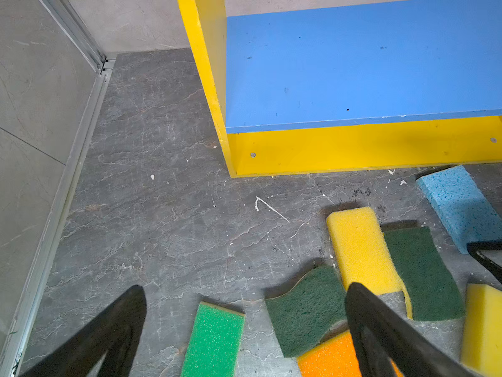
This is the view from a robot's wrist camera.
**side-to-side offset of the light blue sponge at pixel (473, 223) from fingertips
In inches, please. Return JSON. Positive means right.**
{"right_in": 13.8}

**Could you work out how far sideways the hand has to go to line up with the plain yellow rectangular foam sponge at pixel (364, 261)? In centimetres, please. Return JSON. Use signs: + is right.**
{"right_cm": 17.1}

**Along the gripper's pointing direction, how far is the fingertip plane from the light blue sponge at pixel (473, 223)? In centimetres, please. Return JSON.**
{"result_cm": 19.4}

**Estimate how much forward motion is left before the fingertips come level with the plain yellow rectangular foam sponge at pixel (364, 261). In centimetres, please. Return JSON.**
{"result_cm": 15.6}

